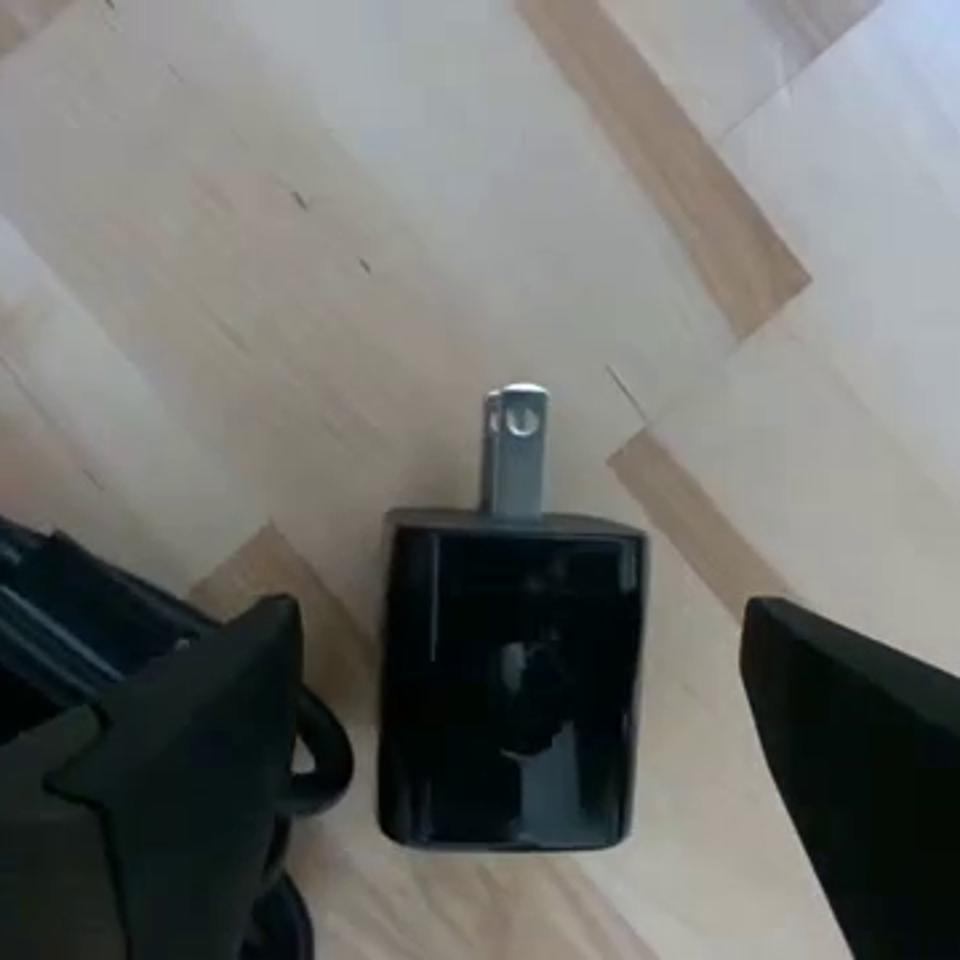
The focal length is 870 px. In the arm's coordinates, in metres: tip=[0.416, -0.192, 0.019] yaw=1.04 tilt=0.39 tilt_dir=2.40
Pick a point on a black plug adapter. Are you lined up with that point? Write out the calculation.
Black plug adapter: pixel (513, 577)
Spot straight below the gripper: (530, 638)
Gap right in the picture ≈ -0.004 m
Gap up in the picture ≈ 0.008 m
Picture right, in the arm's axes = (cos(yaw), sin(yaw)) = (cos(1.04), sin(1.04)) = (0.506, 0.862)
Picture up, in the arm's axes = (-sin(yaw), cos(yaw)) = (-0.862, 0.506)
Move = gap right × picture right + gap up × picture up = -0.004 × (0.506, 0.862) + 0.008 × (-0.862, 0.506) = (-0.009, 0.001) m
Goal = tip + move = (0.416, -0.192) + (-0.009, 0.001) = (0.407, -0.191) m
Length of the move = √((-0.009)² + 0.001²) = 0.009 m
Lined up (within 0.02 m)? 0.009 < 0.02, so yes
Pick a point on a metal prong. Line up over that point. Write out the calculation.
Metal prong: pixel (513, 417)
Spot straight below the gripper: (530, 638)
Gap right in the picture ≈ -0.002 m
Gap up in the picture ≈ 0.028 m
Picture right, in the arm's axes = (cos(yaw), sin(yaw)) = (cos(1.04), sin(1.04)) = (0.506, 0.862)
Picture up, in the arm's axes = (-sin(yaw), cos(yaw)) = (-0.862, 0.506)
Move = gap right × picture right + gap up × picture up = -0.002 × (0.506, 0.862) + 0.028 × (-0.862, 0.506) = (-0.025, 0.012) m
Goal = tip + move = (0.416, -0.192) + (-0.025, 0.012) = (0.391, -0.180) m
Length of the move = √((-0.025)² + 0.012²) = 0.028 m
Lined up already (within 0.02 m)? 0.028 ≥ 0.02, so no
